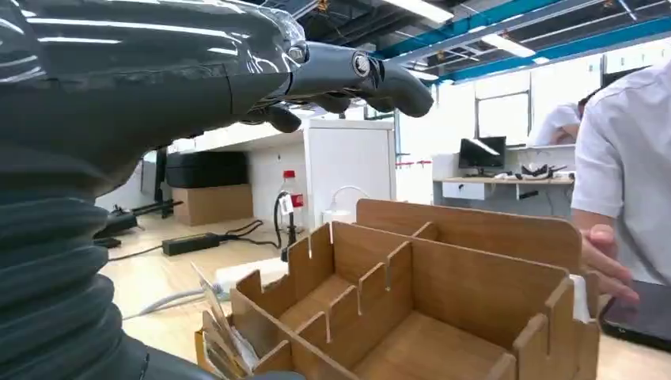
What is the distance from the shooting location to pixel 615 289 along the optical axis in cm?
37.3

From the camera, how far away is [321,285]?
0.316 metres

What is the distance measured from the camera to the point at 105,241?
2.584ft

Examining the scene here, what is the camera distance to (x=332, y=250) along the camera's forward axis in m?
0.325
